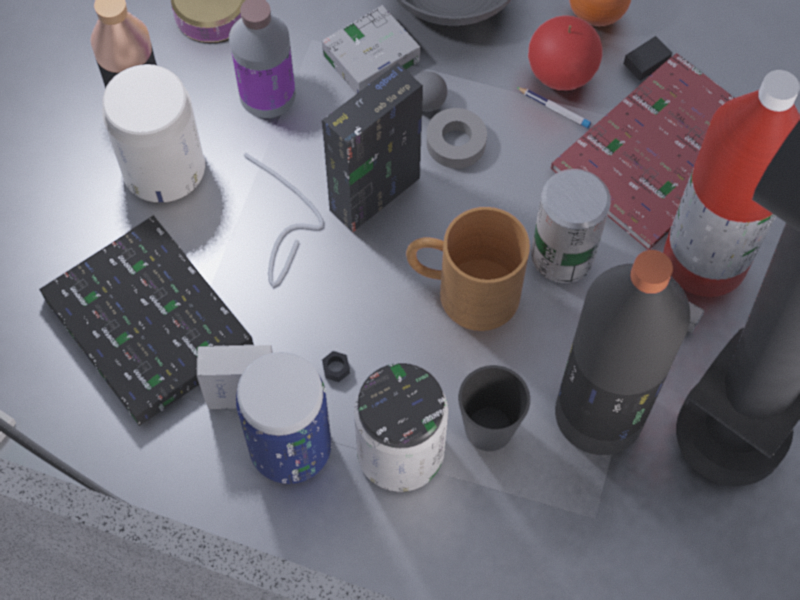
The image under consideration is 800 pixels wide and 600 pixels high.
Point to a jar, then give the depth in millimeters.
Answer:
(284, 417), 1204 millimeters

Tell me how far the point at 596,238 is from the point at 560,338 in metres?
0.11

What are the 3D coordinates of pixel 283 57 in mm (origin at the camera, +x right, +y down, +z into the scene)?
(-120, -249, 1429)

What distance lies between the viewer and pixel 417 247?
1345 millimetres

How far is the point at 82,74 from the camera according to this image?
1533 millimetres

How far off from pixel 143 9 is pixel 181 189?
0.838 feet

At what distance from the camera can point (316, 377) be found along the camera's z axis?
122.1 cm

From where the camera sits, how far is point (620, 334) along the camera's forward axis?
1.12m

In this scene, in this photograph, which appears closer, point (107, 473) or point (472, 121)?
point (107, 473)

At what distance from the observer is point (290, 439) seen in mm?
1216

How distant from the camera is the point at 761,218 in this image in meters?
1.27

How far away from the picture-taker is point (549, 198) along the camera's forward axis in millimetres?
1325

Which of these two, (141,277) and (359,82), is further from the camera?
(359,82)

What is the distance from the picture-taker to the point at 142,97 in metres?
1.36

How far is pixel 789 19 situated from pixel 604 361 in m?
0.61

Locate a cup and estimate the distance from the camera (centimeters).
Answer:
(493, 406), 135.5 centimeters

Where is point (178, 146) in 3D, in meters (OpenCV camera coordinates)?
(-0.220, -0.152, 1.381)

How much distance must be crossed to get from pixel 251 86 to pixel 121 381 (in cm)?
34.2

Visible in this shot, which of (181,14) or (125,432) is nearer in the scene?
(125,432)
